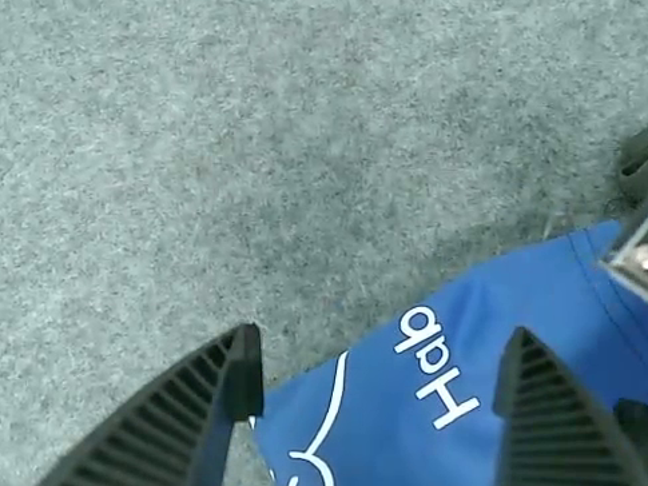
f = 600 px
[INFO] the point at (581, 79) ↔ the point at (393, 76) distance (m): 0.090
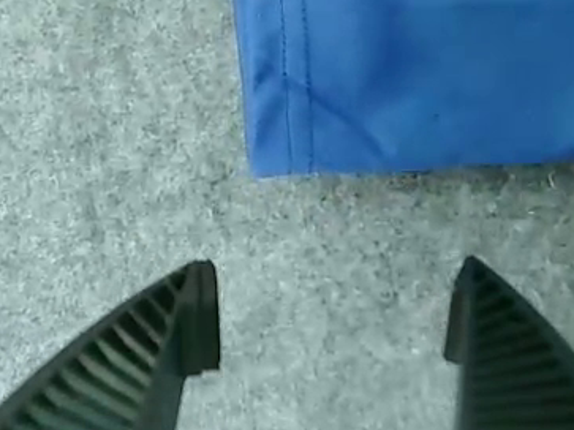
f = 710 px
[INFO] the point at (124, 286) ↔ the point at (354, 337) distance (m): 0.077
